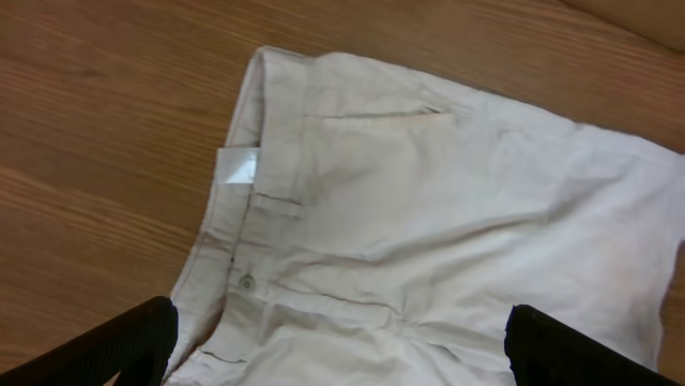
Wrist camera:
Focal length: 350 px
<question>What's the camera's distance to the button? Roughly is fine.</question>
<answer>That's 37cm.</answer>
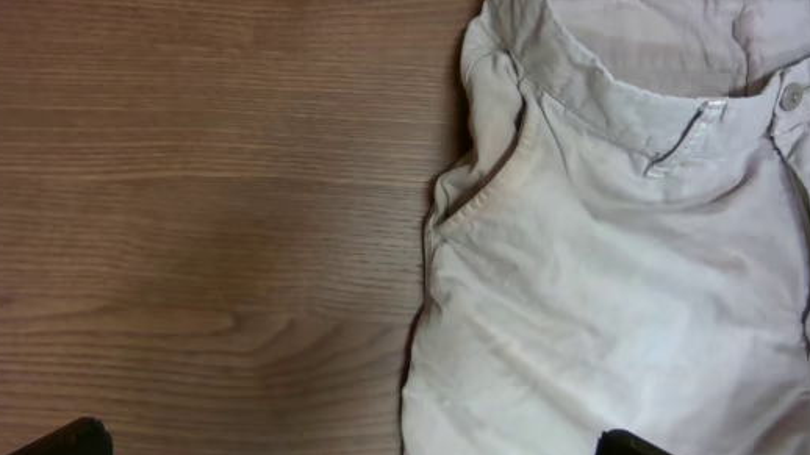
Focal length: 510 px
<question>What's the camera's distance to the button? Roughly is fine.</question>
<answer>That's 33cm.</answer>
